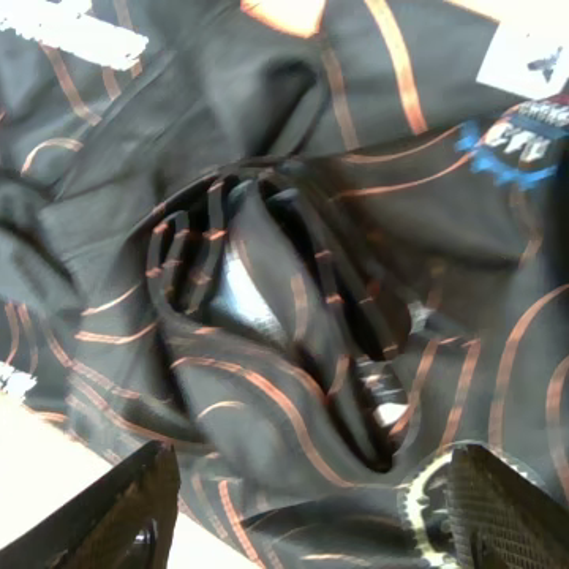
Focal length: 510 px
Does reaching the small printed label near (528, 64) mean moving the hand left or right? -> right
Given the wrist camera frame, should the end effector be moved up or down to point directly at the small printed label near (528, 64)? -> up
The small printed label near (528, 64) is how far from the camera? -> 14.7 centimetres
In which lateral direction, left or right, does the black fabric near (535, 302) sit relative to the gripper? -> right
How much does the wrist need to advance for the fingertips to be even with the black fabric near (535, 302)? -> 6.5 centimetres
